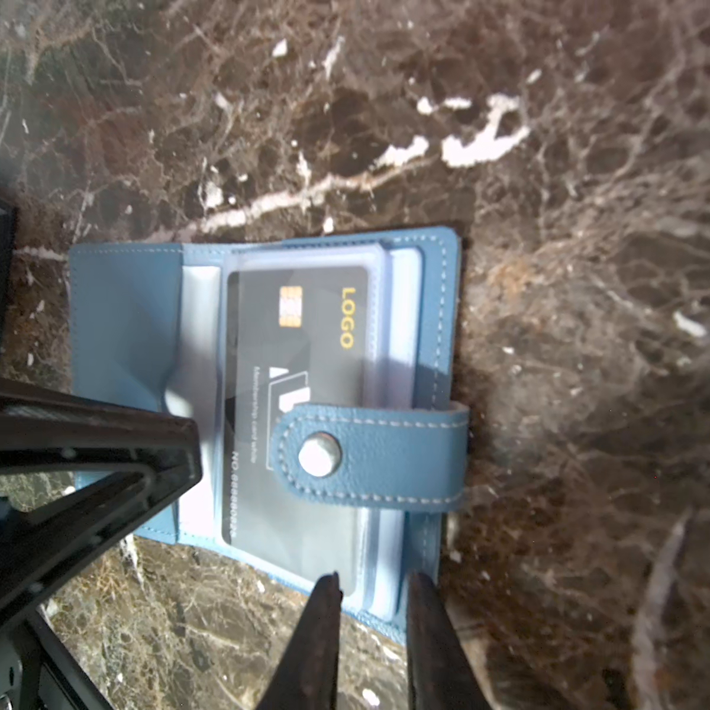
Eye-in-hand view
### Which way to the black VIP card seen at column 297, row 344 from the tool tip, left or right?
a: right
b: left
b

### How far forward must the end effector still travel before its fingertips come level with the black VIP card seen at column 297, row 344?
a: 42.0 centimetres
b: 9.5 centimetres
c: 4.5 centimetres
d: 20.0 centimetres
c

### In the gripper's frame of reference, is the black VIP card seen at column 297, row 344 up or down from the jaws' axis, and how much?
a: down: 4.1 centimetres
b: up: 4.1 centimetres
b

